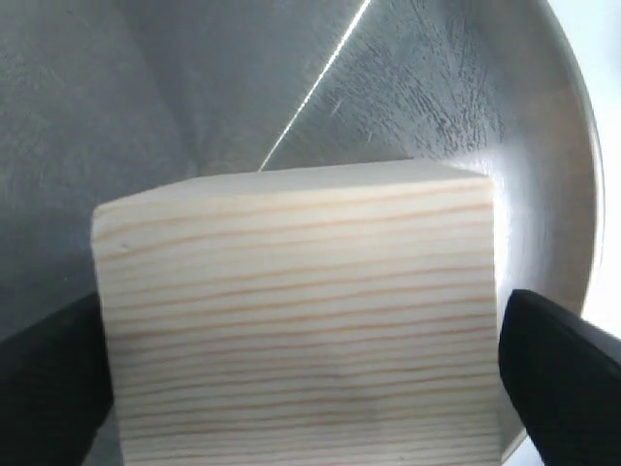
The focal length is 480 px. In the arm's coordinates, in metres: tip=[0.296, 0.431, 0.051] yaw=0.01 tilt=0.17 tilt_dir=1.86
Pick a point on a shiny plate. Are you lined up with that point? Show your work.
Shiny plate: at (147, 97)
Spot straight below the gripper: (316, 347)
Error right in the image ≈ -0.062 m
Error up in the image ≈ 0.062 m
Image right, in the arm's axes = (cos(yaw), sin(yaw)) = (cos(0.01), sin(0.01)) = (1.000, 0.010)
Image up, in the arm's axes = (-sin(yaw), cos(yaw)) = (-0.010, 1.000)
Move = error right · image right + error up · image up = -0.062 · (1.000, 0.010) + 0.062 · (-0.010, 1.000) = (-0.063, 0.061) m
Goal = tip + move = (0.296, 0.431) + (-0.063, 0.061) = (0.233, 0.492) m
Length of the move = √((-0.063)² + 0.061²) = 0.088 m
Lined up (within 0.02 m)? 0.088 ≥ 0.02, so no
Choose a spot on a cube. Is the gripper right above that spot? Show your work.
Cube: at (302, 331)
Spot straight below the gripper: (316, 347)
Error right in the image ≈ -0.003 m
Error up in the image ≈ 0.017 m
Image right, in the arm's axes = (cos(yaw), sin(yaw)) = (cos(0.01), sin(0.01)) = (1.000, 0.010)
Image up, in the arm's axes = (-sin(yaw), cos(yaw)) = (-0.010, 1.000)
Move = error right · image right + error up · image up = -0.003 · (1.000, 0.010) + 0.017 · (-0.010, 1.000) = (-0.003, 0.017) m
Goal = tip + move = (0.296, 0.431) + (-0.003, 0.017) = (0.293, 0.448) m
Length of the move = √((-0.003)² + 0.017²) = 0.017 m
Lined up (within 0.02 m)? 0.017 < 0.02, so yes
